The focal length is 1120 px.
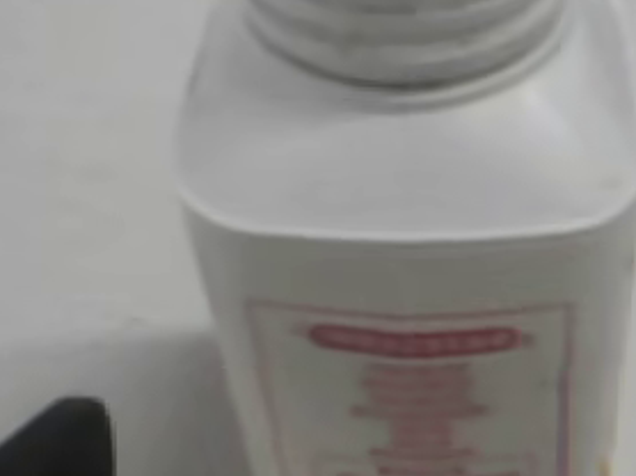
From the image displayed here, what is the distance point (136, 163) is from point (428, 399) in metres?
0.147

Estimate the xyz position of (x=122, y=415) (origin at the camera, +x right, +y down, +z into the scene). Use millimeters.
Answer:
(-37, 34, 228)

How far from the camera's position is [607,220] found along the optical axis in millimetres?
125

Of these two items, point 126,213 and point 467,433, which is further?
point 126,213

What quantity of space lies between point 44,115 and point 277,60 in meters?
0.171

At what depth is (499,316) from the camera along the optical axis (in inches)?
5.26

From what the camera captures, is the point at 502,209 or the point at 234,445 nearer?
the point at 502,209

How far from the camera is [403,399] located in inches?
5.73

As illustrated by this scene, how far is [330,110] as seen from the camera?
126mm

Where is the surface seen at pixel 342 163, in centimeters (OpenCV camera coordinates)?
(0.3, -0.8, 12.5)

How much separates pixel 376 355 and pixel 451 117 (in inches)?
1.31

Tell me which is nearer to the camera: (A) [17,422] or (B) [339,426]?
(B) [339,426]

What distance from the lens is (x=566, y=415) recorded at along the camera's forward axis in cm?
15.0

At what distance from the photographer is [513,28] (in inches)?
4.74

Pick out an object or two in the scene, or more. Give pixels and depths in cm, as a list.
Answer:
- bottle (410, 323): 13.5 cm

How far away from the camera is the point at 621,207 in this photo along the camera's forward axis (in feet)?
0.415

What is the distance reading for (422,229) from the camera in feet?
0.410
